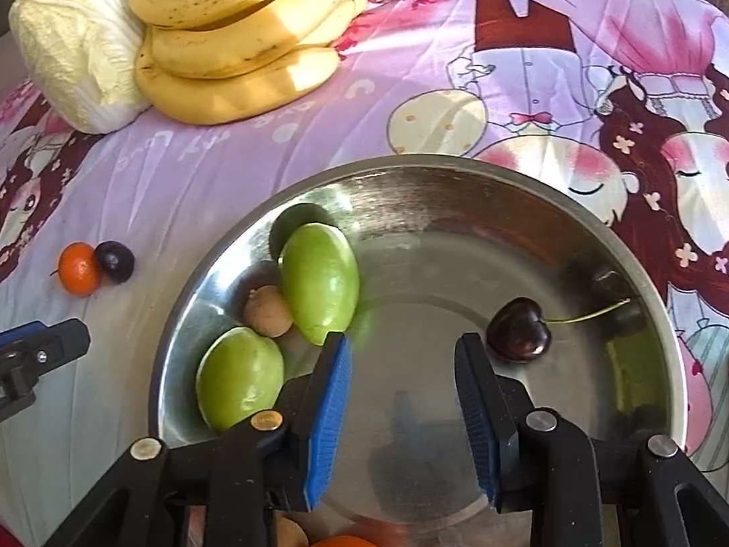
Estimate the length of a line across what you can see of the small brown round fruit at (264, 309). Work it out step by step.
Physical size: about 2.5 cm
Endpoints: (254, 290), (278, 336)
Size in pixels = sqrt((278 - 254)^2 + (336 - 290)^2) = 52 px
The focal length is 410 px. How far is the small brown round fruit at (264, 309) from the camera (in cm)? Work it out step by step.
Depth = focal length * physical size / size in pixels = 410 * 2.5 / 52 = 19.7 cm
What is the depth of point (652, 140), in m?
0.21
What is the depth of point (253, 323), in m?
0.19
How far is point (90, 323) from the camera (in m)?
0.21
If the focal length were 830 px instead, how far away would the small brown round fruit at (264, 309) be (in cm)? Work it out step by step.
Depth = focal length * physical size / size in pixels = 830 * 2.5 / 52 = 39.9 cm
